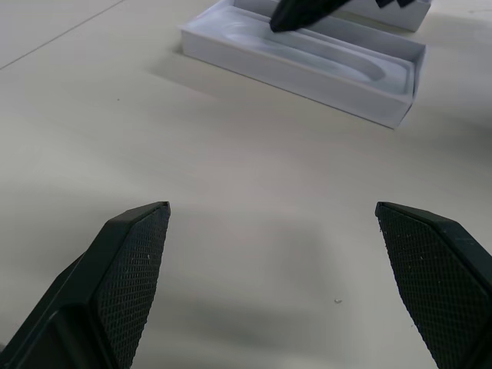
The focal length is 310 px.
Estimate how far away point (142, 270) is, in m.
0.08
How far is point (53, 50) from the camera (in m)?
0.23
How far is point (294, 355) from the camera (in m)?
0.10
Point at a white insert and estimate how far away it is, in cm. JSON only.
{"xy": [307, 66], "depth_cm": 20.8}
